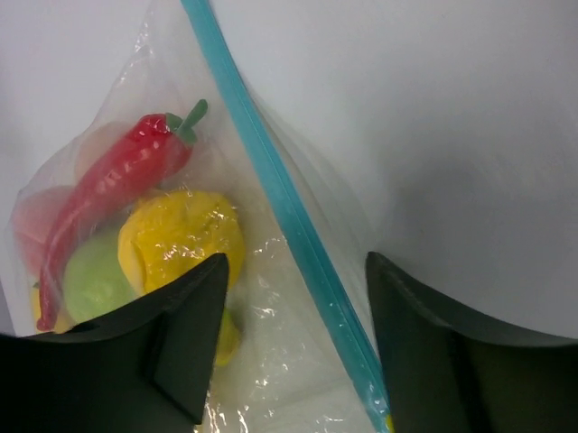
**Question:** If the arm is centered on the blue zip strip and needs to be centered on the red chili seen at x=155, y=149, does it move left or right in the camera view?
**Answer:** left

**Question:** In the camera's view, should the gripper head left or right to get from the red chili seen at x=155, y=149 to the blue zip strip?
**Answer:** right

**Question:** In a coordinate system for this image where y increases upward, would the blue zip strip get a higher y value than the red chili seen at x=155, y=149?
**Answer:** no

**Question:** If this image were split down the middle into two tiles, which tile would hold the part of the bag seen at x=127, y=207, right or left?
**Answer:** left

